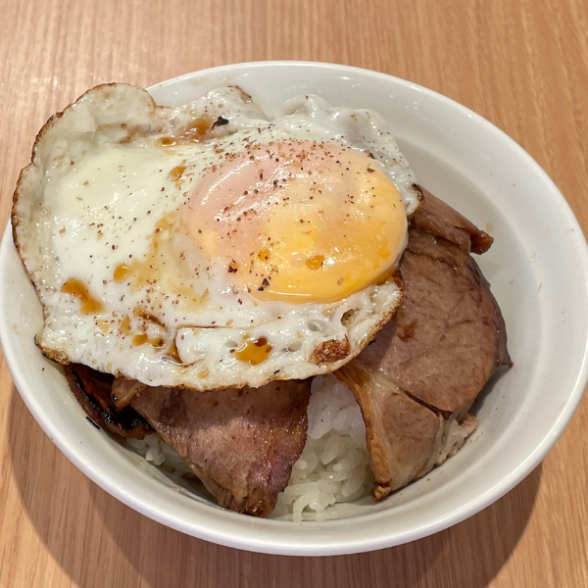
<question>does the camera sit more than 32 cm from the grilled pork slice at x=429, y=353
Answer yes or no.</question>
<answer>No</answer>
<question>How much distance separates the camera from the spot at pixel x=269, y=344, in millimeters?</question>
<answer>178 mm</answer>
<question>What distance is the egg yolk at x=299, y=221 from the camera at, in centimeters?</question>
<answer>18.4 cm</answer>
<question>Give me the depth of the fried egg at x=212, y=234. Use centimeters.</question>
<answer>18.5 cm</answer>
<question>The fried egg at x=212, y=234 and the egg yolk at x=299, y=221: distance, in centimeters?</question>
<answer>2.0 cm</answer>
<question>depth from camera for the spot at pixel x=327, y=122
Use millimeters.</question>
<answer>209 mm</answer>
